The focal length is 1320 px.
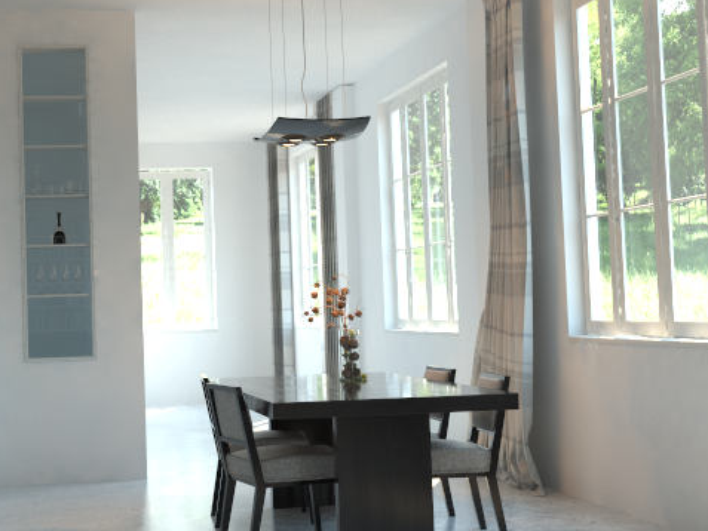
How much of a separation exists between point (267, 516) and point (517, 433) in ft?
5.56

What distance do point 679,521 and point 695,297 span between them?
1.08m

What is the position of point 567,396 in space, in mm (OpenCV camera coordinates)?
(1226, 758, 7842)

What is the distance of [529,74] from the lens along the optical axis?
8.25m

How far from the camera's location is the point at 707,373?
6287 mm

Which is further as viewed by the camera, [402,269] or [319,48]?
[402,269]

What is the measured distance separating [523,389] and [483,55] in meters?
2.24

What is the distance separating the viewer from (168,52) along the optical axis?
1053 centimetres

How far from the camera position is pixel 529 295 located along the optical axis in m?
7.88

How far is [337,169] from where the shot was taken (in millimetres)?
12677

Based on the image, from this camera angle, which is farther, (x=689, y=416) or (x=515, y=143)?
(x=515, y=143)

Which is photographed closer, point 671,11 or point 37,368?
point 671,11

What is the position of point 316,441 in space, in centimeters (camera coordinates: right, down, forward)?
(-22, 100, 755)

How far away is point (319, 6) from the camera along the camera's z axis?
919 centimetres

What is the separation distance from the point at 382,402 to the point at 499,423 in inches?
33.3

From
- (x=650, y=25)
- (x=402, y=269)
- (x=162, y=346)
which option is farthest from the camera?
(x=162, y=346)

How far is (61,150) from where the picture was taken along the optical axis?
884 centimetres

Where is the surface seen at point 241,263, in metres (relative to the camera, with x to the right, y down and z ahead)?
(-1.41, -0.03, 16.36)

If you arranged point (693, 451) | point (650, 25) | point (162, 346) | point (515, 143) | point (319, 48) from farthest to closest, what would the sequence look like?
1. point (162, 346)
2. point (319, 48)
3. point (515, 143)
4. point (650, 25)
5. point (693, 451)

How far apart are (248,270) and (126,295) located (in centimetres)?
746

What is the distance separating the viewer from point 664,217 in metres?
6.85

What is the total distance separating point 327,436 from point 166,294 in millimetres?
9022

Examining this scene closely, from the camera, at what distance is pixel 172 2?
8.82 meters
